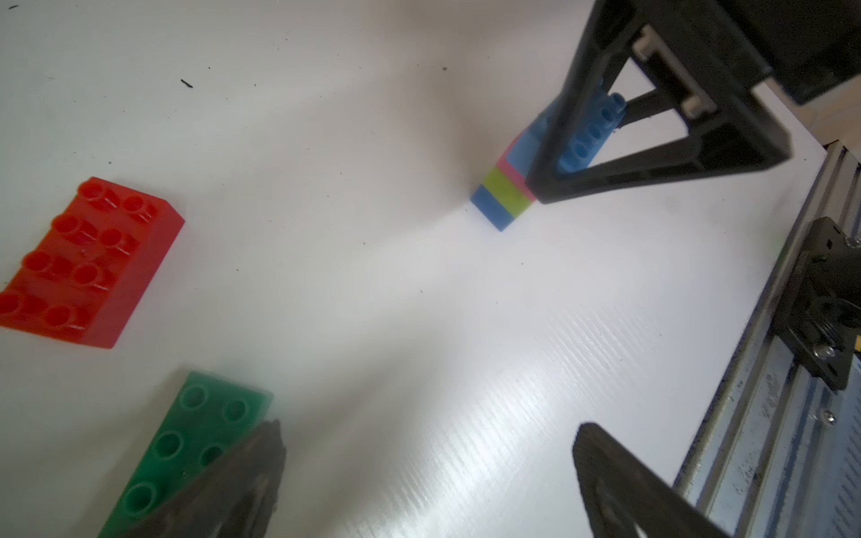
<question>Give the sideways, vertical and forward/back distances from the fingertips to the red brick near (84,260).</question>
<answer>left by 14.1 cm, up by 3.5 cm, forward by 4.9 cm</answer>
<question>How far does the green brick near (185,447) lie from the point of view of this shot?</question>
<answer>11.3 cm</answer>
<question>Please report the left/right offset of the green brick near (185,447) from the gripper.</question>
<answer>left by 9.2 cm</answer>
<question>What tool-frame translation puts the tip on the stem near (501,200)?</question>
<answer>right by 4.5 cm, up by 3.9 cm, forward by 12.2 cm</answer>
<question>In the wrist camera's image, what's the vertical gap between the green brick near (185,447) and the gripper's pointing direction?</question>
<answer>down by 1.9 cm</answer>
